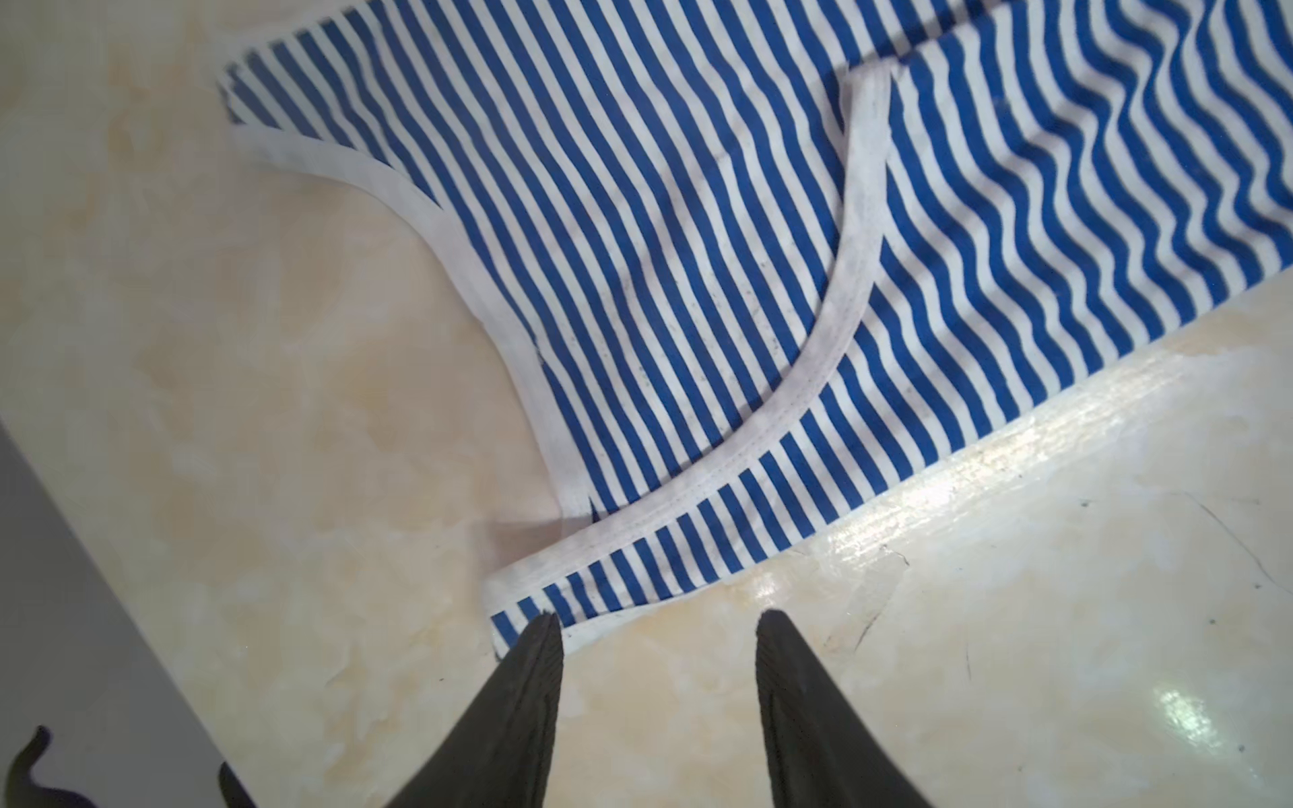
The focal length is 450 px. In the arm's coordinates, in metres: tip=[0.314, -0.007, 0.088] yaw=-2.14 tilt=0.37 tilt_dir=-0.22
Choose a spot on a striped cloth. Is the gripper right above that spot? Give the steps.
Striped cloth: at (797, 231)
Where the gripper would land: (677, 506)
Error right in the image ≈ 0.041 m
Error up in the image ≈ 0.094 m
Image right, in the arm's axes = (cos(yaw), sin(yaw)) = (cos(-2.14), sin(-2.14)) = (-0.539, -0.842)
Image up, in the arm's axes = (-sin(yaw), cos(yaw)) = (0.842, -0.539)
Move = error right × image right + error up × image up = 0.041 × (-0.539, -0.842) + 0.094 × (0.842, -0.539) = (0.057, -0.085) m
New position = tip + move = (0.314, -0.007) + (0.057, -0.085) = (0.371, -0.092) m
Distance to move = √(0.057² + (-0.085)²) = 0.102 m
Lined up (within 0.02 m)? 0.102 ≥ 0.02, so no
